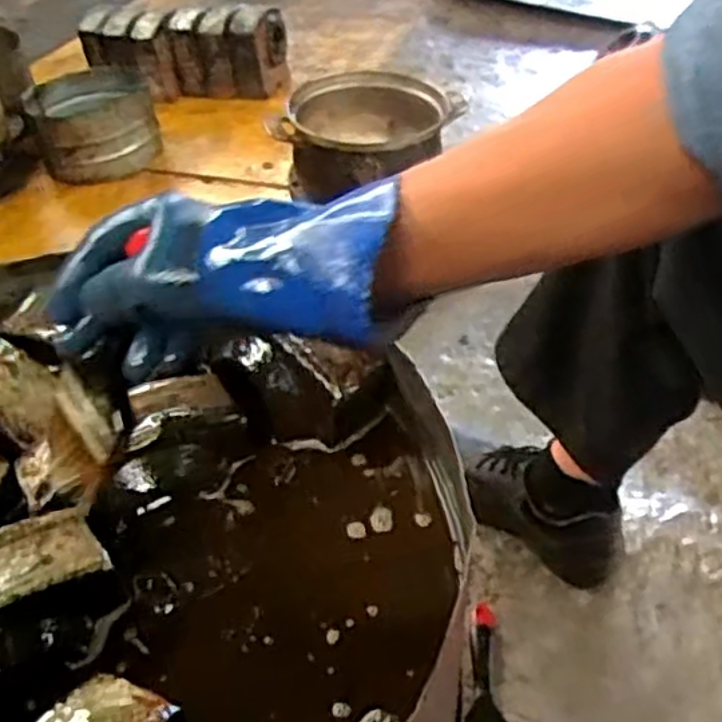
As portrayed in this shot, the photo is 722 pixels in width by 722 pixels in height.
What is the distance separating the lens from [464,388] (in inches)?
45.02

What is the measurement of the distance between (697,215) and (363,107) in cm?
100.5

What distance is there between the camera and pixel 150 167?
1.786 meters

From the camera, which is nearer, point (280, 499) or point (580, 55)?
point (280, 499)

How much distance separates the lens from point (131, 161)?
173.7 cm

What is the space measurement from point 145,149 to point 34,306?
1.147 m

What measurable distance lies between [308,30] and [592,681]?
219.9cm

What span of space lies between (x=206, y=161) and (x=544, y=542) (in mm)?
1251

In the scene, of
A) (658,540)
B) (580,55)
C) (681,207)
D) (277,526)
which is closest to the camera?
(681,207)

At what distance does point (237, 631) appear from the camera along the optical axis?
1.661 feet

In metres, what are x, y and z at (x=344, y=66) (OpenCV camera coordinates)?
(-0.048, -0.857, 2.286)

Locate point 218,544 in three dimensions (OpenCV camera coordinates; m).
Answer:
(-0.100, 0.128, 0.558)

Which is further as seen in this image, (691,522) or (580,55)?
(580,55)

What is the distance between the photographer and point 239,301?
16.20 inches

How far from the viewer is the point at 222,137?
1932 mm

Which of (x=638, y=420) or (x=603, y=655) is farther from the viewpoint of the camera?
(x=603, y=655)

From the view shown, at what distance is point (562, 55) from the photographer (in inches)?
84.74

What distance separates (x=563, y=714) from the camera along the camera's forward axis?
776mm

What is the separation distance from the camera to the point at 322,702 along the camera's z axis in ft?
1.549

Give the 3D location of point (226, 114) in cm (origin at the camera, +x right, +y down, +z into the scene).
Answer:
(-34.9, -64.1, 204.7)

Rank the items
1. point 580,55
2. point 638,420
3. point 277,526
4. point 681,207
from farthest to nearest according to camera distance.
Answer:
point 580,55, point 638,420, point 277,526, point 681,207

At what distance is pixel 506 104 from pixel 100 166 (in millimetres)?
1033

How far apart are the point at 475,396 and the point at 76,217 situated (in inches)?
38.23
